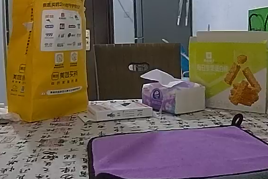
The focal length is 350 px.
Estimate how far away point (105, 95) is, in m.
1.568
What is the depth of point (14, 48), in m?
0.769
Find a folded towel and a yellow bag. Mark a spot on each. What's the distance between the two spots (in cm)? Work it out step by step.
Folded towel: at (189, 158), depth ≈ 48.1 cm
Yellow bag: at (47, 55), depth ≈ 73.7 cm
Gap in the image plane ≈ 33.3 cm
Depth gap = 73.7 - 48.1 = 25.6 cm
Straight-line distance = sqrt(gap in the image plane^2 + depth gap^2) = sqrt(33.3^2 + 25.6^2) = 42.0 cm
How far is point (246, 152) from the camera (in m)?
0.499
